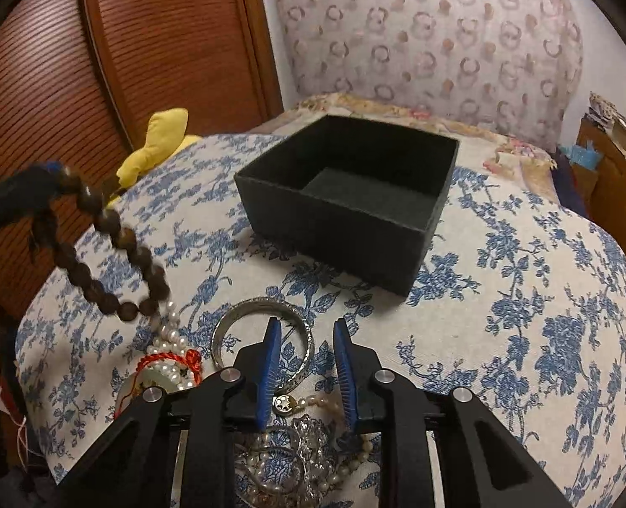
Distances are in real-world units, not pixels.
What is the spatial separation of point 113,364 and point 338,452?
0.17m

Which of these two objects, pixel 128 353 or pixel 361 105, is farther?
pixel 361 105

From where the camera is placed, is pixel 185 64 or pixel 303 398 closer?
pixel 303 398

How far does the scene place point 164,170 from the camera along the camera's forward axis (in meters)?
0.34

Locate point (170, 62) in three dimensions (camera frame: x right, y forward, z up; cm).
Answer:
(-50.4, 62.5, 69.6)

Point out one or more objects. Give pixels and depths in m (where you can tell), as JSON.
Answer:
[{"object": "silver bangle", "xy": [263, 340]}, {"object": "black box", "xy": [346, 206], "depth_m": 0.127}, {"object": "red cord", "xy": [166, 359]}, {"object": "wooden bead bracelet", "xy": [112, 256]}]

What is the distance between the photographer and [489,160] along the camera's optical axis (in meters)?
0.78

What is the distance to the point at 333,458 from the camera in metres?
0.10

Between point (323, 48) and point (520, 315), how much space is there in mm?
2192

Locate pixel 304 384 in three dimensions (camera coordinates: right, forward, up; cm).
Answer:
(-0.4, 12.6, -7.0)

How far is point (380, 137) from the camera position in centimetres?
21.1

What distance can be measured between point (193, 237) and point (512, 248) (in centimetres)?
27.6

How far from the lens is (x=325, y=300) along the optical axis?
0.524ft

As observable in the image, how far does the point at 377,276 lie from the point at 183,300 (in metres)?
0.14

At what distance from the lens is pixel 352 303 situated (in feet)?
0.51

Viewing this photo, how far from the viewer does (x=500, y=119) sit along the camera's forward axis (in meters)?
1.32

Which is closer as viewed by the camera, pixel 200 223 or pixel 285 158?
pixel 285 158

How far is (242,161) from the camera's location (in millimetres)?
304
